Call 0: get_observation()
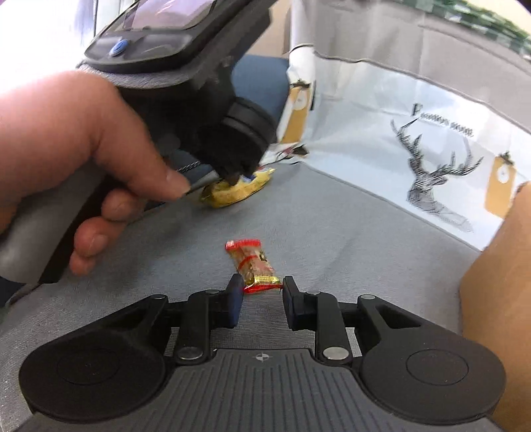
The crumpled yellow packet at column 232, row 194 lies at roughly 10.3 inches from the camera.
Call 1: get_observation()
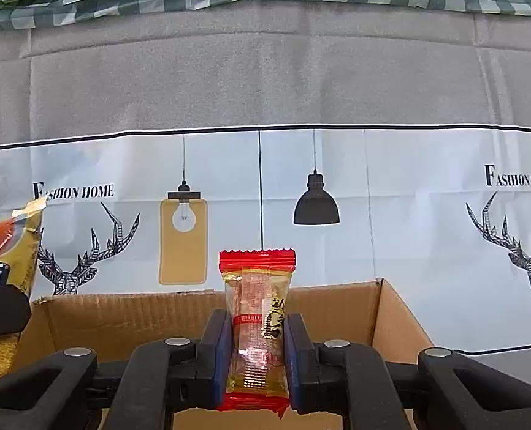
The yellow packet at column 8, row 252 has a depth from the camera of 6.4 inches.
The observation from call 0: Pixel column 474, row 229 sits 10.9 inches from the camera.
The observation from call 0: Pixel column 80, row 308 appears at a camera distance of 5.5 inches.
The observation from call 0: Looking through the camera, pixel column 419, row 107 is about 13.8 inches away.
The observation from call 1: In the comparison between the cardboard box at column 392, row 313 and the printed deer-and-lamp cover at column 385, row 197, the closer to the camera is the cardboard box.
